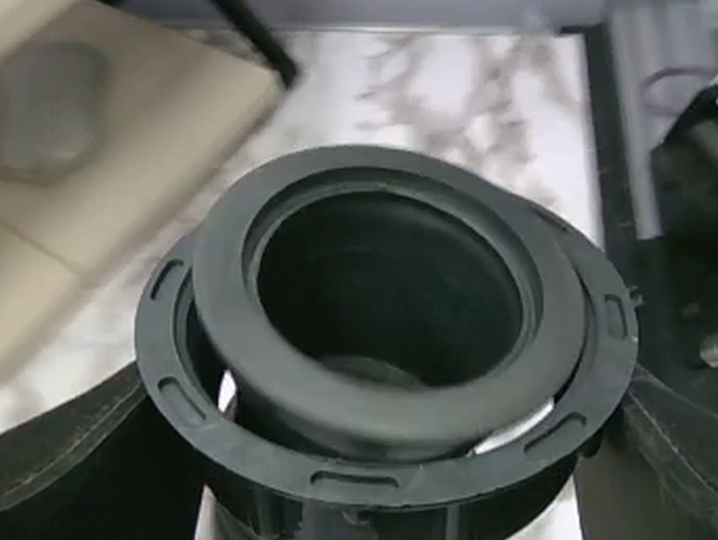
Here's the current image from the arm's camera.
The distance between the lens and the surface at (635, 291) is 23.5 in.
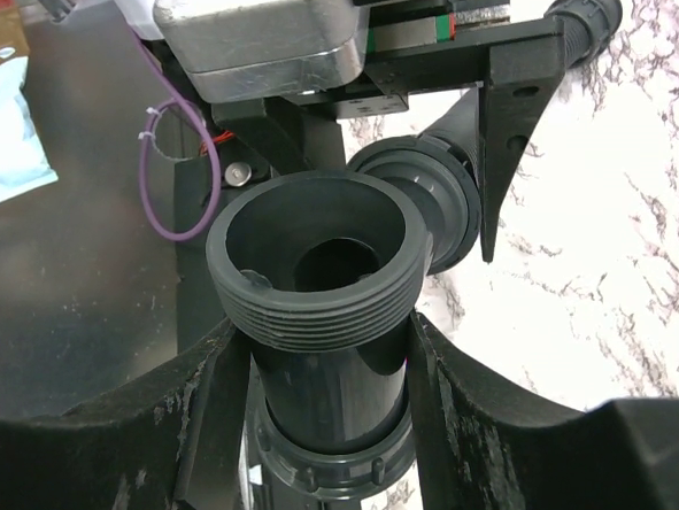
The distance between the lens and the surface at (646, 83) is 17.4 in.
